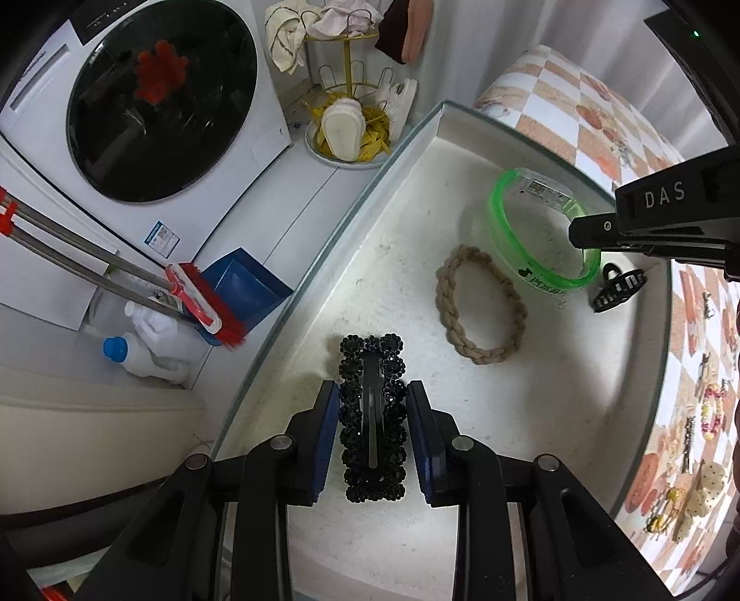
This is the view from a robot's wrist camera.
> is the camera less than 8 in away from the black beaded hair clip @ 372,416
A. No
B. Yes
B. Yes
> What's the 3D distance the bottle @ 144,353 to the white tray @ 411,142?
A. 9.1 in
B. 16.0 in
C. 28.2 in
C. 28.2 in
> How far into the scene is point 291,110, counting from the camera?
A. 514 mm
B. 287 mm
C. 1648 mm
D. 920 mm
D. 920 mm
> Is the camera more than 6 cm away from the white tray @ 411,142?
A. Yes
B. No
A. Yes
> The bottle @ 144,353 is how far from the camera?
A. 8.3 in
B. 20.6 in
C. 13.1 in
B. 20.6 in
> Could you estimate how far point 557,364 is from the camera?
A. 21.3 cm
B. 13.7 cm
B. 13.7 cm
